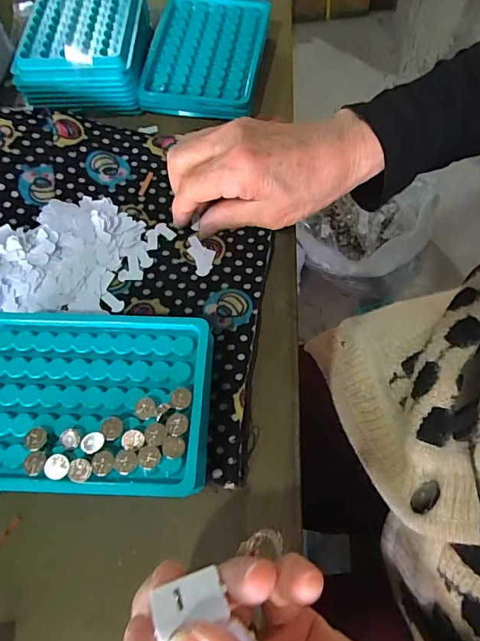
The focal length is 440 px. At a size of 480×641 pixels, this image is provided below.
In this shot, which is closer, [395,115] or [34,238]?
[395,115]

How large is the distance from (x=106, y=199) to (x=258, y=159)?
132mm

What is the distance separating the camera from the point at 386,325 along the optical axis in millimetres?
394

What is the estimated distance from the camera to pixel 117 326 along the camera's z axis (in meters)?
0.26

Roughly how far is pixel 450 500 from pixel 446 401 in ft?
0.20

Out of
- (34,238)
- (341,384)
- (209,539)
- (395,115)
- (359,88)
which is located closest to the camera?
(209,539)

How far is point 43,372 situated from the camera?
251 millimetres

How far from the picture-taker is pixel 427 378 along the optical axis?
0.979 ft

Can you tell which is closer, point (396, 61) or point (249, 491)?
point (249, 491)

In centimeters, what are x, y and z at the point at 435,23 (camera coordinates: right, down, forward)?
(57.1, -86.7, 126.3)

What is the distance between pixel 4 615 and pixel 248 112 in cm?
37.1

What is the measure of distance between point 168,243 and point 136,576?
0.21m

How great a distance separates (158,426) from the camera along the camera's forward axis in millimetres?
229

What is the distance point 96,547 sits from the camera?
0.801 feet

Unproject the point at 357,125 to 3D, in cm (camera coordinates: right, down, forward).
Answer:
(7.5, -12.4, 27.7)

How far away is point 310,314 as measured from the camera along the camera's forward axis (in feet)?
3.65

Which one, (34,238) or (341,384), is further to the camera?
(341,384)

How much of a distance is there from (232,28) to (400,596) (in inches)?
18.61

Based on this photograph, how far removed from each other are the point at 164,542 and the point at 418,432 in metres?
0.17

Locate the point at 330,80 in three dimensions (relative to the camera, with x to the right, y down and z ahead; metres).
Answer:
(0.297, -0.787, 1.432)

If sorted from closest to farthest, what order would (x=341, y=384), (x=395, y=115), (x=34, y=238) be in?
(x=395, y=115) → (x=34, y=238) → (x=341, y=384)

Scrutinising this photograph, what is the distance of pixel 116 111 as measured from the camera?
1.254 feet

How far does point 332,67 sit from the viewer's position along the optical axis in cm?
146.7
